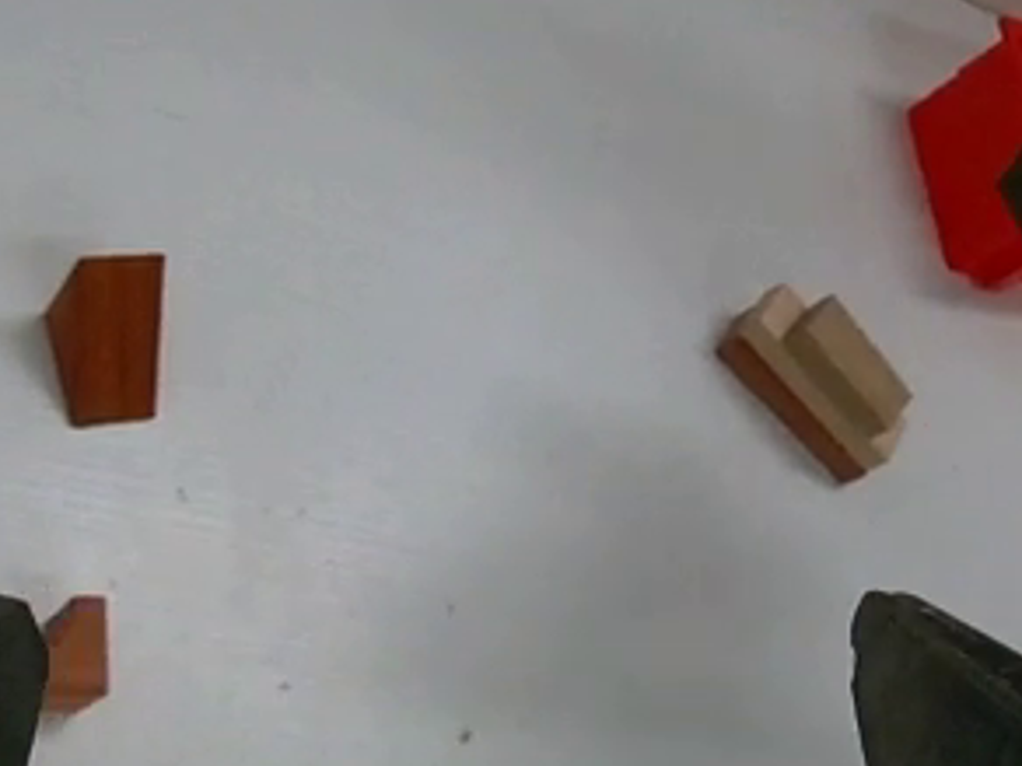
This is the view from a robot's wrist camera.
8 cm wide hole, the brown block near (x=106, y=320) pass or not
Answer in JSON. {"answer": true}
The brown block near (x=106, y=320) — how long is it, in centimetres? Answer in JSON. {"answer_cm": 5.5}
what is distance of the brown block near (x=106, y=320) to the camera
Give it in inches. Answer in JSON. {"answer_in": 17.0}
